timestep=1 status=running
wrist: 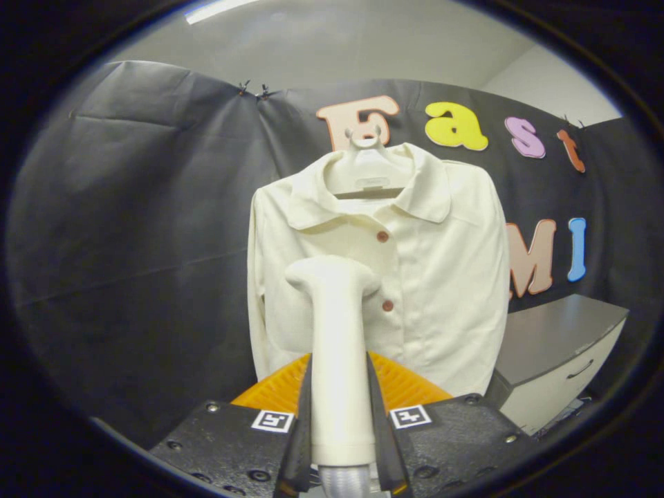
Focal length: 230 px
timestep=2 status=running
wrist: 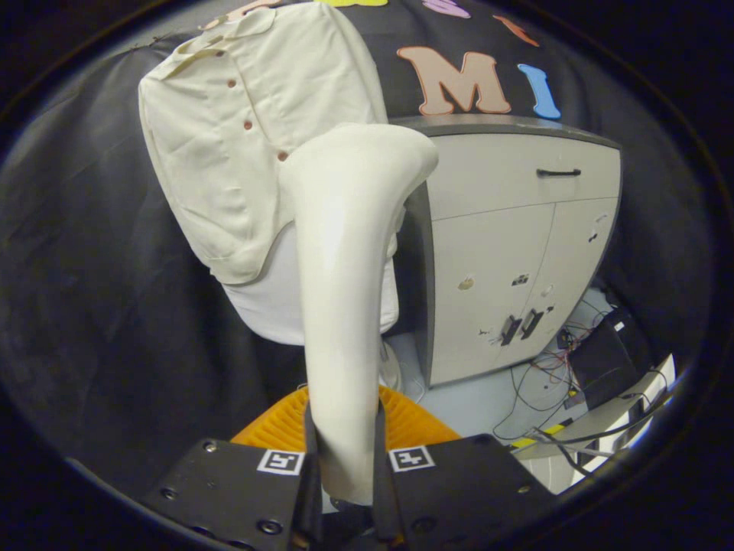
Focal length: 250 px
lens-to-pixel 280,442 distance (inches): 3.0
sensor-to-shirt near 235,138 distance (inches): 10.9
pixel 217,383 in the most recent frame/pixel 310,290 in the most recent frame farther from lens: pixel 217,383 in the most recent frame
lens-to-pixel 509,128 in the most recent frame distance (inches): 10.1
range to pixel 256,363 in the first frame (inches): 13.5
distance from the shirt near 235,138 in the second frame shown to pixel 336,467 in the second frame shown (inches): 16.9
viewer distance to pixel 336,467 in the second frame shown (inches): 3.4
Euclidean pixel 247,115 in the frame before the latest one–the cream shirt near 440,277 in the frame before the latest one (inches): 30.2
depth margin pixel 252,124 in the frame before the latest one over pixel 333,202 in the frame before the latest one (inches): 12.4
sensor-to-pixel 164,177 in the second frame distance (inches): 12.2
